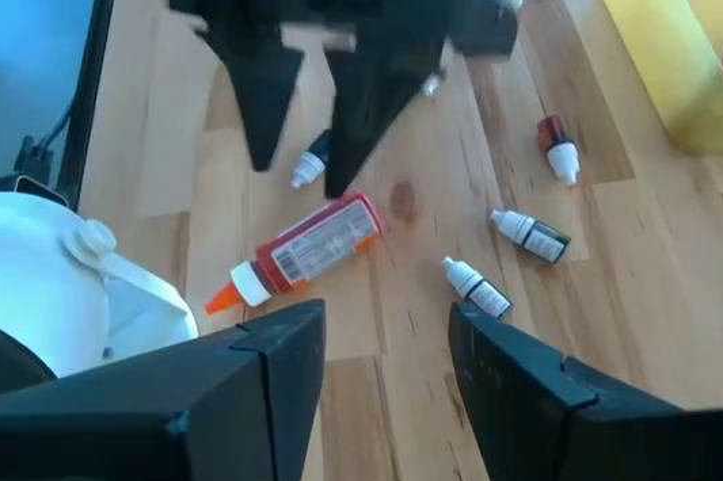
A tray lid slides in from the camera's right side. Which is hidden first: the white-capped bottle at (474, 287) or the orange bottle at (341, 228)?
the white-capped bottle
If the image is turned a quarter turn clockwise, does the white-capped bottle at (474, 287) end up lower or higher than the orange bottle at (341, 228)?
lower
